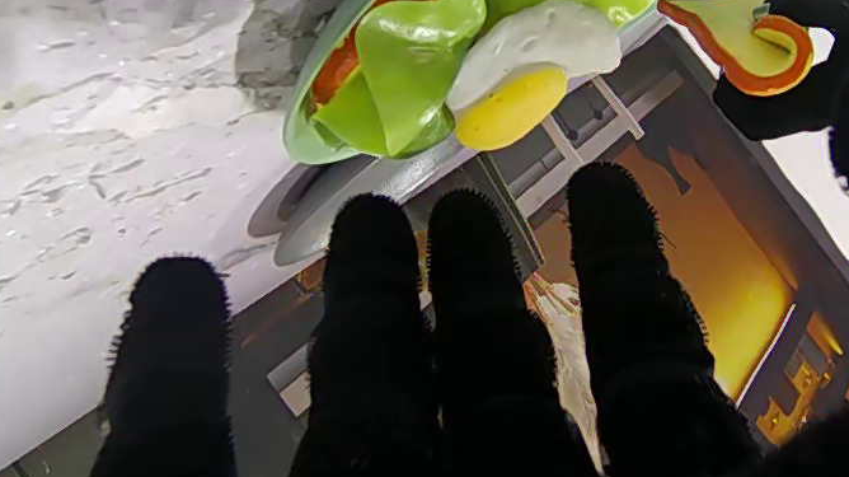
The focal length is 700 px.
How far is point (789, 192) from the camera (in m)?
1.31
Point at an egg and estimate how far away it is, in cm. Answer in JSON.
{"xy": [552, 45], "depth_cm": 22.5}
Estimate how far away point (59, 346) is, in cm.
30.8
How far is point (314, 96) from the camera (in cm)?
20.4
